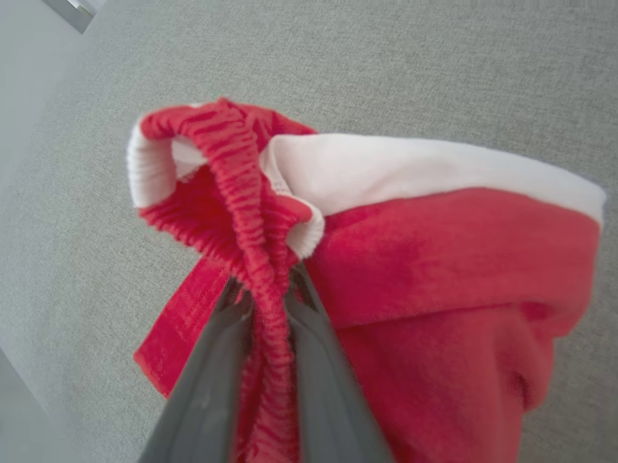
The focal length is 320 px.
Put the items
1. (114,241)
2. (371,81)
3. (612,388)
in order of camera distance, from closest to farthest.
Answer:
(612,388)
(371,81)
(114,241)

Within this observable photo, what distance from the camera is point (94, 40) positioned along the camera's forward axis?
0.357 metres

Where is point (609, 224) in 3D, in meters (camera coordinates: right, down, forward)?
(0.119, -0.003, 0.134)

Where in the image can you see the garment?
(434, 257)

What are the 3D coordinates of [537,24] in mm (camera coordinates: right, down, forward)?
(117, -107, 170)

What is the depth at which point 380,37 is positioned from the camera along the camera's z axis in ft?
0.645

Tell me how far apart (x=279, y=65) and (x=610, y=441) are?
0.819ft

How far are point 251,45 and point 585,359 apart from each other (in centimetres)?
26.0

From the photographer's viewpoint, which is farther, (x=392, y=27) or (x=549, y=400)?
(x=392, y=27)

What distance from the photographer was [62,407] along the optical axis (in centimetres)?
21.7

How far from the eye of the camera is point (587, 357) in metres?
0.126

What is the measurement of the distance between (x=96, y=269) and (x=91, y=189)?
0.249 ft

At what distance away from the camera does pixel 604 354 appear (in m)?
0.125

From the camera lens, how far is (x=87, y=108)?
1.007 feet

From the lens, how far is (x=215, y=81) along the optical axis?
0.235 meters

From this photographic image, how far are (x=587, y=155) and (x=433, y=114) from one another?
67mm

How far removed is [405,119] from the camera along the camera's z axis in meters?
0.175

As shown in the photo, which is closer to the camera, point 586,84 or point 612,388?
point 612,388
